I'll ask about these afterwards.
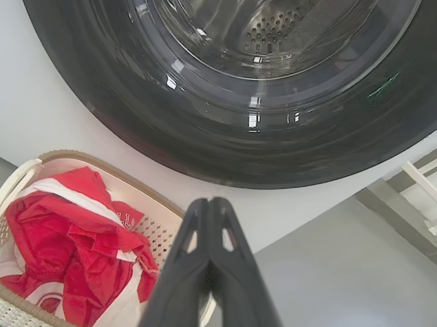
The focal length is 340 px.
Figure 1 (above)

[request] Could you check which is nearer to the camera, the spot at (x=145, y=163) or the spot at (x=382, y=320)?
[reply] The spot at (x=145, y=163)
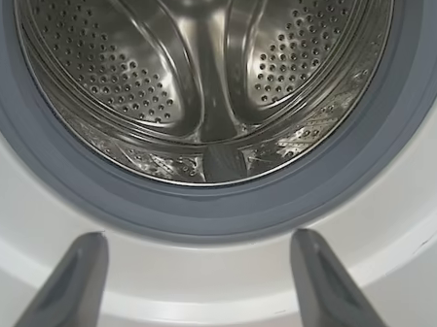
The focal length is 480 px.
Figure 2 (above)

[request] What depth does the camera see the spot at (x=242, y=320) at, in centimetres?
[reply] 44.0 cm
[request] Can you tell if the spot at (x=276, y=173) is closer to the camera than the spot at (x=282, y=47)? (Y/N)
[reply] Y
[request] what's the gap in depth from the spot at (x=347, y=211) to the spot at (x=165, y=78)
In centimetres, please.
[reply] 32.2 cm
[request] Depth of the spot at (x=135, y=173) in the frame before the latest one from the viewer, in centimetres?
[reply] 52.2 cm
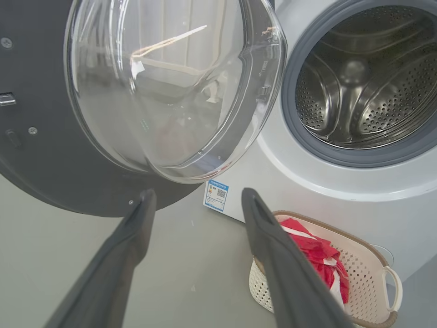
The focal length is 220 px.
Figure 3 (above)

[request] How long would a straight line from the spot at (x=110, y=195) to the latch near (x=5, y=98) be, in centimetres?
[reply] 16.8 cm
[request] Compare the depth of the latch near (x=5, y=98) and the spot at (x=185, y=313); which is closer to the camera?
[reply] The latch near (x=5, y=98)
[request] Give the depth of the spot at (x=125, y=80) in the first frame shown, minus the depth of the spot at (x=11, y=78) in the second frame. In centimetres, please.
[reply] 5.5 cm
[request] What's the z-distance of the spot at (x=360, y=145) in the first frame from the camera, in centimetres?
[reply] 40.6 cm
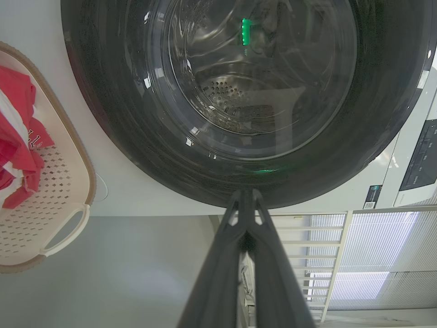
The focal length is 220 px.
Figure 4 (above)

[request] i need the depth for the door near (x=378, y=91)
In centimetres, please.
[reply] 28.6 cm
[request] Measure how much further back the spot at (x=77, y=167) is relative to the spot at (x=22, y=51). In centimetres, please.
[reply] 9.6 cm
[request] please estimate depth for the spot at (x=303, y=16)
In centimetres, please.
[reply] 30.0 cm
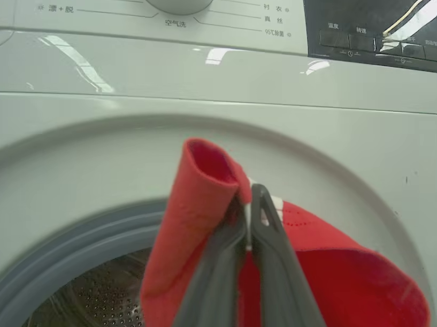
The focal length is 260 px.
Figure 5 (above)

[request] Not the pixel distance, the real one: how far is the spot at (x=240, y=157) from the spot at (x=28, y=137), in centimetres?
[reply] 14.1 cm
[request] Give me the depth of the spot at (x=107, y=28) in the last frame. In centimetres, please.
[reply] 17.6 cm
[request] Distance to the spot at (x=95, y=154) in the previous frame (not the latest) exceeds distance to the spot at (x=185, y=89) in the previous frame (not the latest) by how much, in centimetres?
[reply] 8.2 cm
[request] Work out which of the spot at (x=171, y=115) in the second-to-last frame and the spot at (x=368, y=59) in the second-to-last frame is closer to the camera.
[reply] The spot at (x=368, y=59) in the second-to-last frame
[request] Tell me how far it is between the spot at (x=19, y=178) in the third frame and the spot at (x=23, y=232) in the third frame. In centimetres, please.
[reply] 57.8 cm
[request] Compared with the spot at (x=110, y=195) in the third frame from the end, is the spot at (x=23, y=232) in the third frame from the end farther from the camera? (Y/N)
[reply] Y
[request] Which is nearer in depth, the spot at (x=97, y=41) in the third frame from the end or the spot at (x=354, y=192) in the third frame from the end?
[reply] The spot at (x=97, y=41) in the third frame from the end
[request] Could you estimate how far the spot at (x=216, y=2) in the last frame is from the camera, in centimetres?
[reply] 18.5 cm
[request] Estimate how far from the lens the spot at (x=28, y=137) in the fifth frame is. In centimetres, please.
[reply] 17.8 cm
